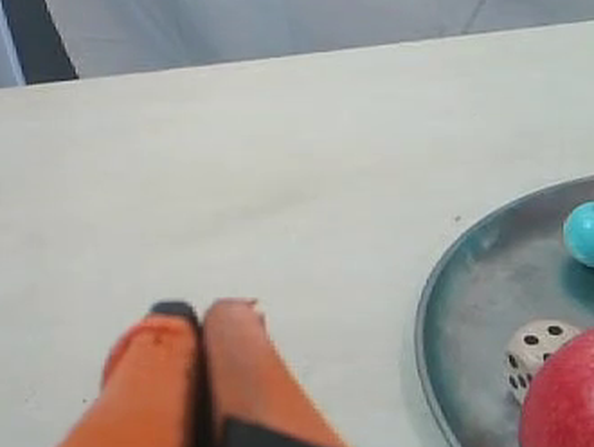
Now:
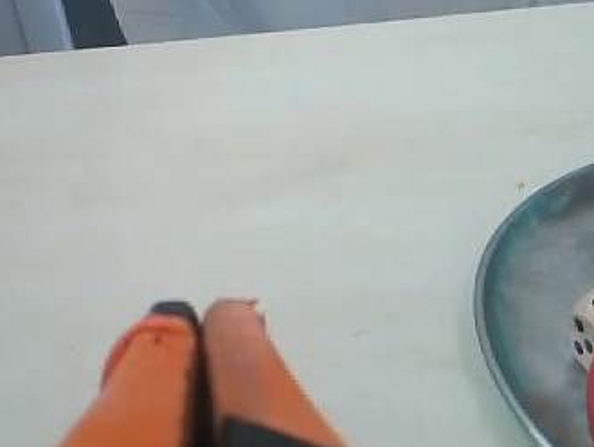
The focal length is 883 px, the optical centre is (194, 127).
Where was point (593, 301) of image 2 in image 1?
[524, 339]
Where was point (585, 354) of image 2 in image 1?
[520, 389]
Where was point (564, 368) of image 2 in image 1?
[500, 403]
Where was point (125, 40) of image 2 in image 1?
[75, 73]
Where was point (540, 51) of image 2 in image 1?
[475, 80]
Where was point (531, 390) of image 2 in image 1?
[470, 425]
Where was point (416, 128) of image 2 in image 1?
[358, 162]
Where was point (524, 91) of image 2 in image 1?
[460, 121]
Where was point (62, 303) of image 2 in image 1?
[16, 353]
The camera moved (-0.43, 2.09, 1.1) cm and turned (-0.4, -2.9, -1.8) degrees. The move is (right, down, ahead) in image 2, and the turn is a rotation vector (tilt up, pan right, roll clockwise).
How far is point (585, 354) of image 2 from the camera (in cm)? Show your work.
In image 1: (520, 389)
Lens distortion: small
With the camera's turn undone = (520, 389) rotated by (0.4, 2.9, 1.8) degrees = (563, 398)
Parallax in y = 398 - 354 = 44 px
Pixels from centre = 398 - 127 = 271 px
Depth = (focal length * move down - pixels from centre * move ahead) / parallax = (883 * 2.09 - 271 * 1.1) / 44 = (1845.47 - 298.1) / 44 = 1547.37 / 44 = 35.2 cm
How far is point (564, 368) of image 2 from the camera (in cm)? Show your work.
In image 1: (500, 403)
Lens distortion: small
With the camera's turn undone = (500, 403) rotated by (0.4, 2.9, 1.8) degrees = (541, 412)
Parallax in y = 412 - 368 = 44 px
Pixels from centre = 412 - 127 = 285 px
Depth = (focal length * move down - pixels from centre * move ahead) / parallax = (883 * 2.09 - 285 * 1.1) / 44 = (1845.47 - 313.5) / 44 = 1531.97 / 44 = 34.8 cm
